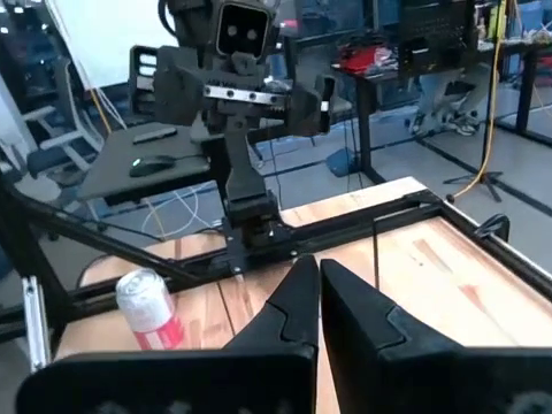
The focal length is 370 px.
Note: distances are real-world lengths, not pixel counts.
**Between pixel (x=476, y=331) and pixel (x=211, y=35), how far is it?**
approx. 0.490 m

**Between pixel (x=351, y=309) and pixel (x=128, y=313), how far is it?**
approx. 0.510 m

**Between pixel (x=391, y=214) and pixel (x=337, y=316), how far is it?**
approx. 0.724 m

